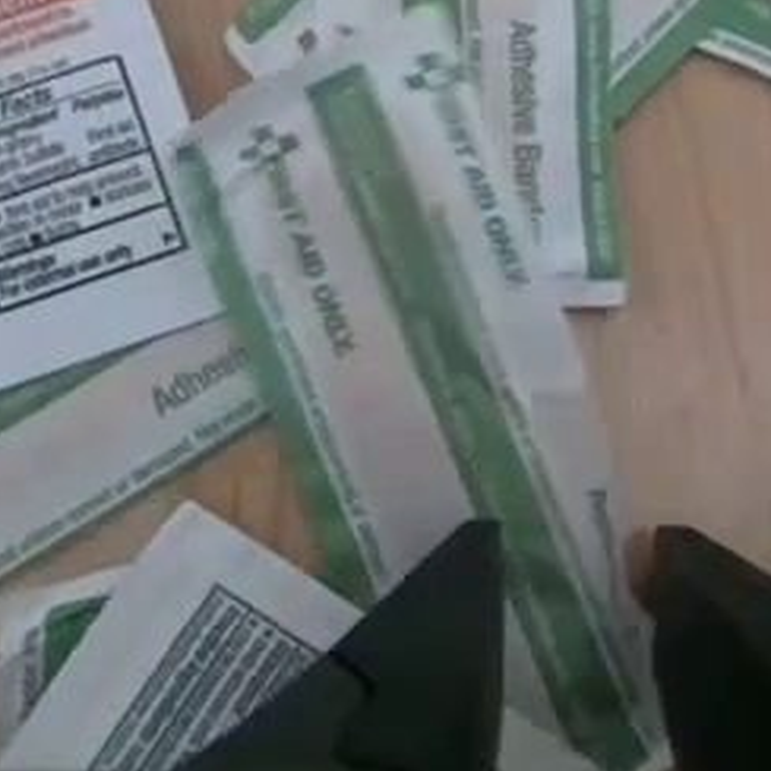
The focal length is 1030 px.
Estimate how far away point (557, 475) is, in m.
0.112
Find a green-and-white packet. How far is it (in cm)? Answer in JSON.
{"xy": [342, 184], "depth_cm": 11.7}
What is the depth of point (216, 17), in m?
0.120
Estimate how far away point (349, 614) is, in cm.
10.8
